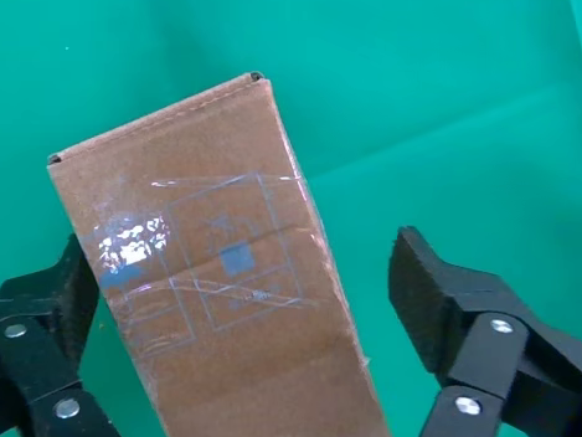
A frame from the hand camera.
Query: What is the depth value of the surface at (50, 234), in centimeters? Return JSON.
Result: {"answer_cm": 32.1}
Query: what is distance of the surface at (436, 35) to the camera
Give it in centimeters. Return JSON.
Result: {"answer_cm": 35.9}
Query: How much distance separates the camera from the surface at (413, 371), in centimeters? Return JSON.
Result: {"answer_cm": 40.4}
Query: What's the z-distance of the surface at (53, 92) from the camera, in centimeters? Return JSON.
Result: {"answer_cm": 30.4}
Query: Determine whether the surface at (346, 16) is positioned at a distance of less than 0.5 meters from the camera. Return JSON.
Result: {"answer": true}
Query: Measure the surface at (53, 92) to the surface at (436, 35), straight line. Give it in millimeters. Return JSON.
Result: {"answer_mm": 240}
